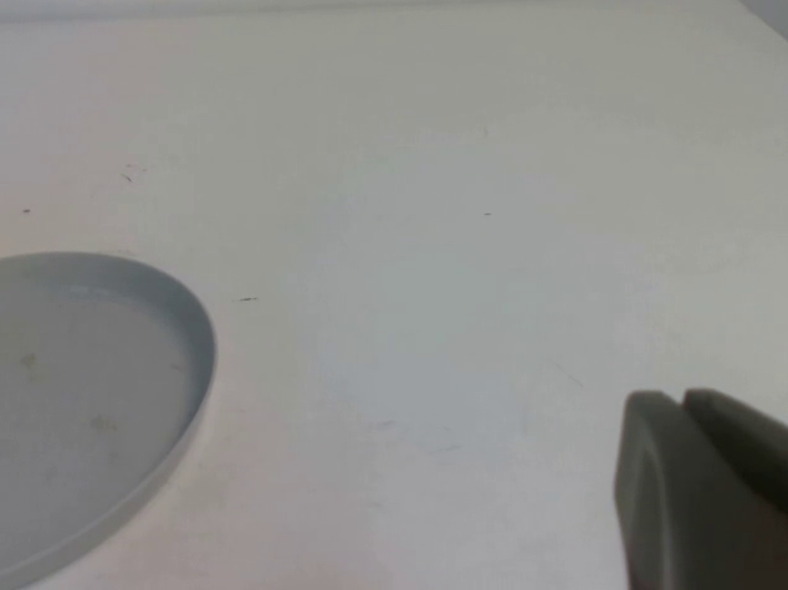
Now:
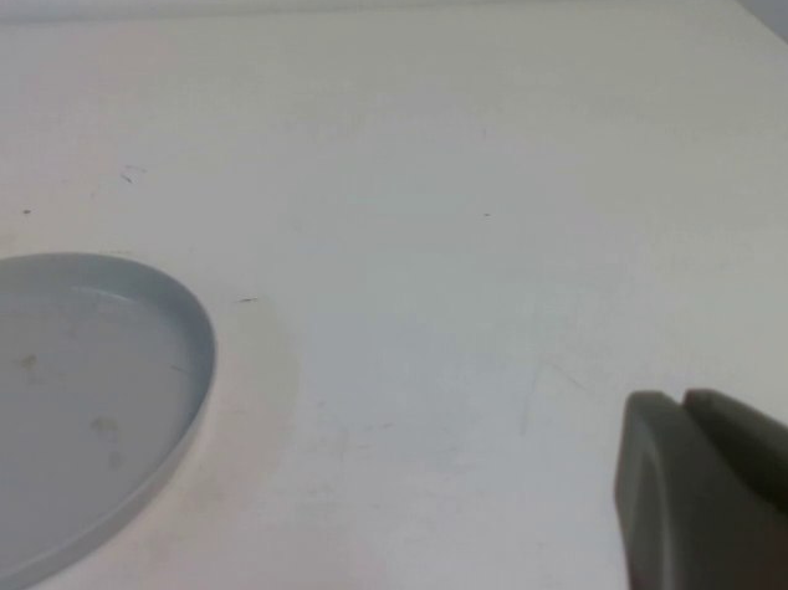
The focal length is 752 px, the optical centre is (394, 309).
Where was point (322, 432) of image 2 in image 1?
[322, 431]
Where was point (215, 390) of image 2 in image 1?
[215, 389]
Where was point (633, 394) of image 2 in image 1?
[633, 393]
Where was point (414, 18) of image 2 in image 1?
[413, 18]
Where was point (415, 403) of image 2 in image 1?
[415, 401]
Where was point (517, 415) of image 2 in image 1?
[517, 413]
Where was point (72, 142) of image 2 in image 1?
[72, 142]
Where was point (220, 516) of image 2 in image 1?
[220, 514]
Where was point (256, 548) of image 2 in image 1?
[256, 546]
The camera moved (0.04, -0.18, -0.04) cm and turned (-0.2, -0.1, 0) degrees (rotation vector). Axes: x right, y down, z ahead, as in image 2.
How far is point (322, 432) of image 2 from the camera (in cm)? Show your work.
Match in image 1: (322, 431)
Lens distortion: small
With the camera's turn undone = (322, 431) rotated by (0.2, 0.1, 0) degrees = (323, 428)
Disparity in y = 428 - 432 = -4 px, too small to triangulate
Estimated depth: about 31.0 cm
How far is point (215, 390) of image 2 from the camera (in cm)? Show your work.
Match in image 1: (215, 389)
Lens distortion: small
With the camera's turn undone = (215, 389) rotated by (0.2, 0.1, 0) degrees = (216, 386)
Disparity in y = 386 - 390 = -4 px, too small to triangulate
Estimated depth: about 32.9 cm
